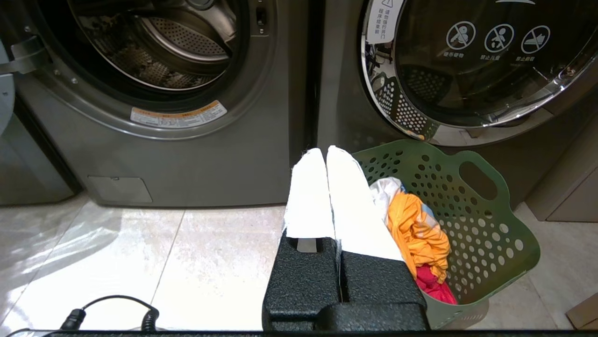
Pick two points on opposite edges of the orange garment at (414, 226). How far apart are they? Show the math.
Actual span ≈ 26.0 cm
Opposite edges: (397, 193), (443, 281)
Apparent span = √((443 - 397)² + (281 - 193)²) = 99 px
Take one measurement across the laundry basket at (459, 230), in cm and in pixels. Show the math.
Actual span ≈ 37.2 cm
Opposite edges: (419, 141), (489, 296)
Apparent span = √((489 - 419)² + (296 - 141)²) = 170 px
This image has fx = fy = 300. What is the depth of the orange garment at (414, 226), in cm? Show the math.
Depth = focal length × actual span / apparent span = 300 × 26.0 / 99 = 78.8 cm
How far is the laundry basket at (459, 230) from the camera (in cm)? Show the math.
Depth = focal length × actual span / apparent span = 300 × 37.2 / 170 = 65.6 cm
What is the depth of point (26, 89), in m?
0.654
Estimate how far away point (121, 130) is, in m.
0.723
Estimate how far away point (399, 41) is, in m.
0.583
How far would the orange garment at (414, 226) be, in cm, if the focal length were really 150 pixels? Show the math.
Depth = focal length × actual span / apparent span = 150 × 26.0 / 99 = 39.4 cm
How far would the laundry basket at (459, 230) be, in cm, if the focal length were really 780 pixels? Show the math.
Depth = focal length × actual span / apparent span = 780 × 37.2 / 170 = 170.7 cm
